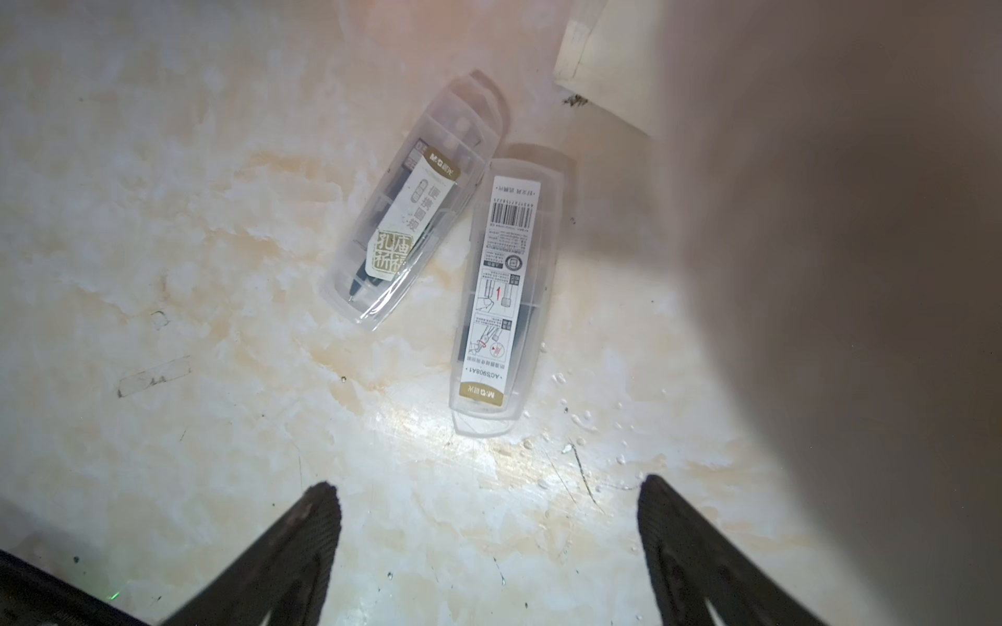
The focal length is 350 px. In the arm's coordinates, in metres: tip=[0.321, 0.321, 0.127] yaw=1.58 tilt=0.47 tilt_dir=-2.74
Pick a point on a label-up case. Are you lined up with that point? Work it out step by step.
Label-up case: pixel (386, 233)
Spot straight below the gripper: (524, 399)
Gap right in the image ≈ -0.074 m
Gap up in the image ≈ 0.082 m
Image right, in the arm's axes = (cos(yaw), sin(yaw)) = (cos(1.58), sin(1.58)) = (-0.009, 1.000)
Image up, in the arm's axes = (-sin(yaw), cos(yaw)) = (-1.000, -0.009)
Move = gap right × image right + gap up × image up = -0.074 × (-0.009, 1.000) + 0.082 × (-1.000, -0.009) = (-0.081, -0.075) m
New position = tip + move = (0.321, 0.321) + (-0.081, -0.075) = (0.240, 0.246) m
Distance to move = √((-0.081)² + (-0.075)²) = 0.110 m
Lined up (within 0.02 m)? 0.110 ≥ 0.02, so no
